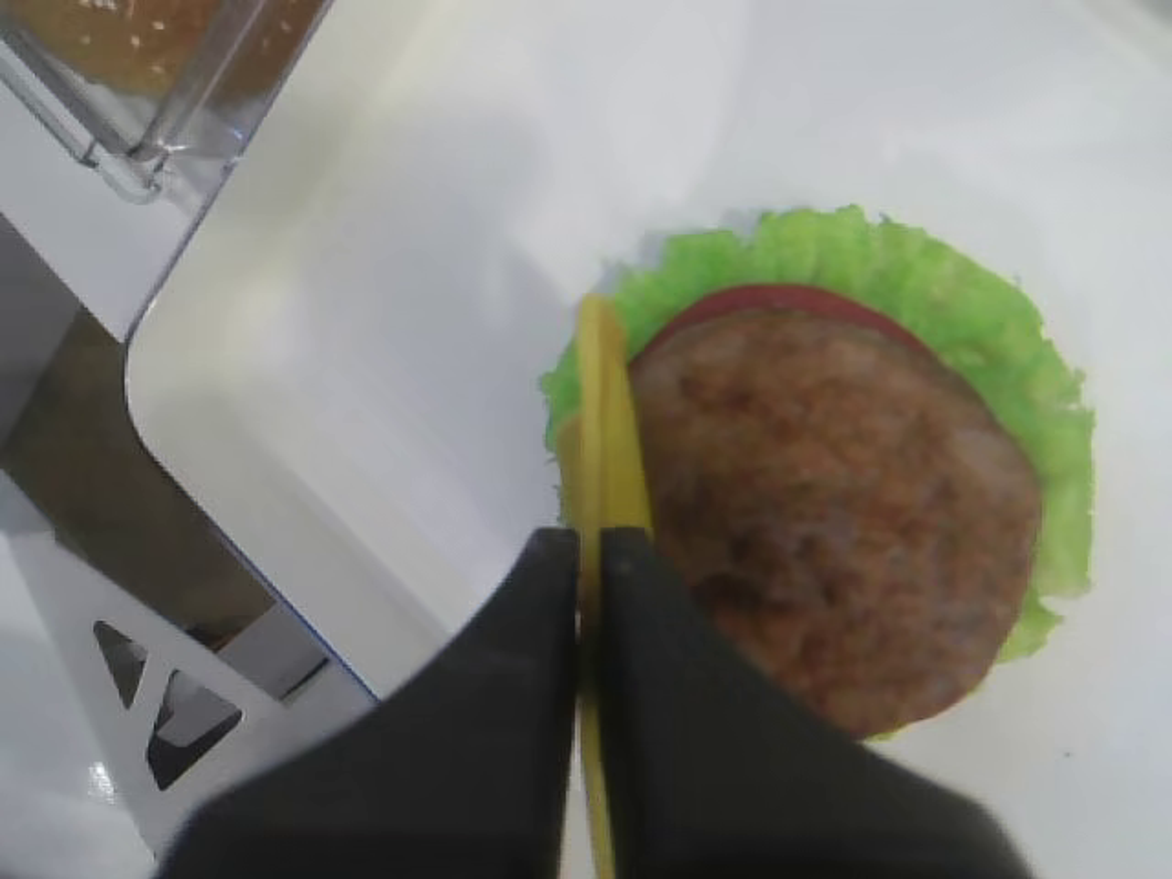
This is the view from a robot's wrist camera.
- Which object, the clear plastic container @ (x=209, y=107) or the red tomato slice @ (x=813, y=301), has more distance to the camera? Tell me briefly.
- the clear plastic container
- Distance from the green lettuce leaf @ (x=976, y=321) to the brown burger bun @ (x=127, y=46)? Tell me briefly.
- Close to 204 mm.
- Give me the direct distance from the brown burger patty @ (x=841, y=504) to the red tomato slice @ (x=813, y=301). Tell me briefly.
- approx 41 mm
